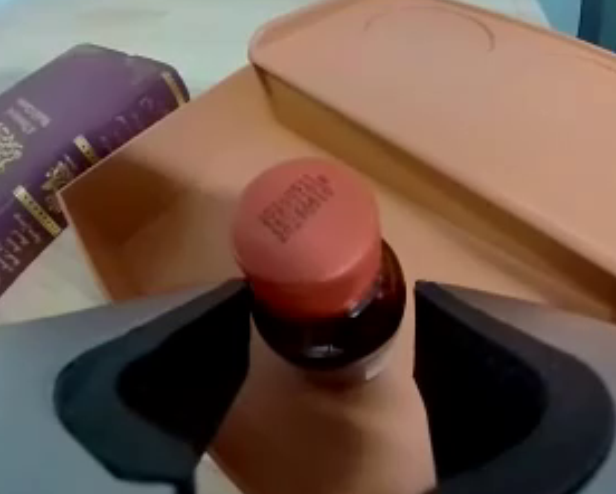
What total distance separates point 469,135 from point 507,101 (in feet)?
0.104

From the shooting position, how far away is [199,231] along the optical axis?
0.189 metres

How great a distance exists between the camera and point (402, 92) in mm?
144

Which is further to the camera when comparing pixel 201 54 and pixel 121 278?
pixel 201 54

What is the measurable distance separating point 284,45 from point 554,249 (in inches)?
6.87

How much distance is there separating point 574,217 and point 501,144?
1.64 inches

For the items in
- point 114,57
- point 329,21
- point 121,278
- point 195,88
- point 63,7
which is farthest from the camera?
point 63,7

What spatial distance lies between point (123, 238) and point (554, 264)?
8.46 inches

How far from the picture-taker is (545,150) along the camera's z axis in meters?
0.115

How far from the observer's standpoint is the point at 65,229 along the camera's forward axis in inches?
8.04

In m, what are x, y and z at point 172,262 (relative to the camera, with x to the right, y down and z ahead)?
(-0.072, 0.011, 0.183)

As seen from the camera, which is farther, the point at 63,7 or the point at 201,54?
the point at 63,7

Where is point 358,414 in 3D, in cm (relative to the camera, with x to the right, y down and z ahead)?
(1.8, 6.6, 13.5)

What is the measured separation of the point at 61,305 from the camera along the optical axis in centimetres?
17.9

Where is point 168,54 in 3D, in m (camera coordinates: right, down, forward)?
(-0.161, -0.201, 0.317)

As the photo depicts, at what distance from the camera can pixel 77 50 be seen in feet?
0.833

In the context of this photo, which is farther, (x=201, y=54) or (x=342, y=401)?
(x=201, y=54)

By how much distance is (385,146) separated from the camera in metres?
0.144

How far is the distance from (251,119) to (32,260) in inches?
6.64

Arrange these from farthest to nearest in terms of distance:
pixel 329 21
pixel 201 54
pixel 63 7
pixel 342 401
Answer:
pixel 63 7
pixel 201 54
pixel 329 21
pixel 342 401

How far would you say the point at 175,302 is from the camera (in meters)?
0.087

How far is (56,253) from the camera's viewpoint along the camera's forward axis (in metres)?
0.196

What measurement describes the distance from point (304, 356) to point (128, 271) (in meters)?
0.128
